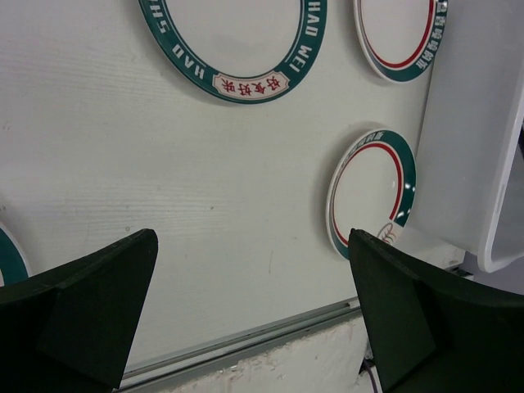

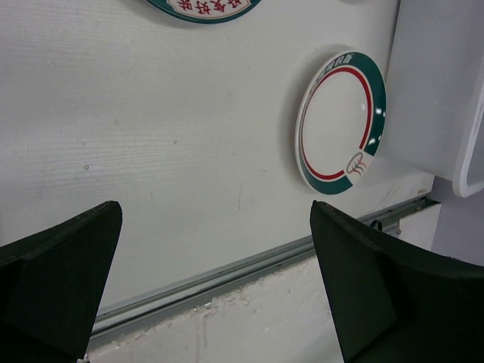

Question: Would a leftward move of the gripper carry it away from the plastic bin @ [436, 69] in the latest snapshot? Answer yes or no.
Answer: yes

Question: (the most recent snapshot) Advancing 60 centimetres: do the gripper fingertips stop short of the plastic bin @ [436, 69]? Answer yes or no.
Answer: no

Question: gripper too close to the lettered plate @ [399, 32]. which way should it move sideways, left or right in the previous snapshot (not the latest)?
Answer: left

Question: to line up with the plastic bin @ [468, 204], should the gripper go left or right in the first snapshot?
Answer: right

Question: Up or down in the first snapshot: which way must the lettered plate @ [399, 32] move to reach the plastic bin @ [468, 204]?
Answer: down

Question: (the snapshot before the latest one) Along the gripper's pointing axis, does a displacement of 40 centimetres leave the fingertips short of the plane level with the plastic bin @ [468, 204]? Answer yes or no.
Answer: no

